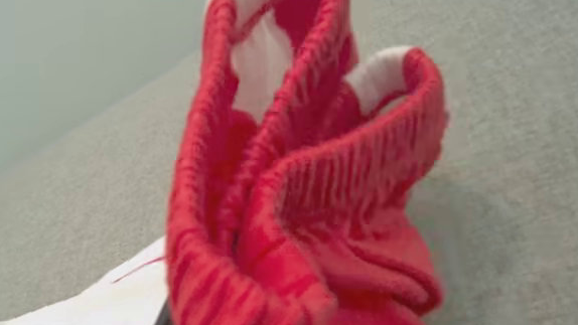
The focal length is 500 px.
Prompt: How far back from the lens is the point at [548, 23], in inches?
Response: about 8.8 inches

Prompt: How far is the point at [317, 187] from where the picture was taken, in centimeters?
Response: about 11.0 centimeters

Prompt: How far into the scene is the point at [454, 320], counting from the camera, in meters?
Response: about 0.155 meters

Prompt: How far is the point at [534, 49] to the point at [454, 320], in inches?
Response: about 4.7 inches

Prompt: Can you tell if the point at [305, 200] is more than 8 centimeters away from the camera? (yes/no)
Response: yes

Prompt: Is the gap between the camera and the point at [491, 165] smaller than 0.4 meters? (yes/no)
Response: yes

